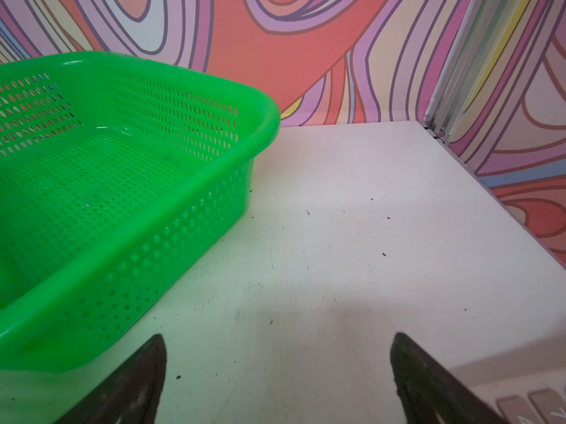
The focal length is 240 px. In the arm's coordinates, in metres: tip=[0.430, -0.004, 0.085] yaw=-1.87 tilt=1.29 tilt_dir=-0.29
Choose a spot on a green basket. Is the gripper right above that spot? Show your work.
Green basket: pixel (103, 151)
Where the gripper would land: (275, 394)
Offset right in the image ~ -0.237 m
Offset up in the image ~ 0.262 m
Image right, in the arm's axes = (cos(yaw), sin(yaw)) = (cos(-1.87), sin(-1.87)) = (-0.295, -0.956)
Image up, in the arm's axes = (-sin(yaw), cos(yaw)) = (0.956, -0.295)
Move = offset right * image right + offset up * image up = -0.237 * (-0.295, -0.956) + 0.262 * (0.956, -0.295) = (0.320, 0.149) m
Target = tip + move = (0.430, -0.004) + (0.320, 0.149) = (0.750, 0.145) m
Distance to move = sqrt(0.320**2 + 0.149**2) = 0.353 m
Lined up (within 0.02 m)? 0.353 >= 0.02, so no
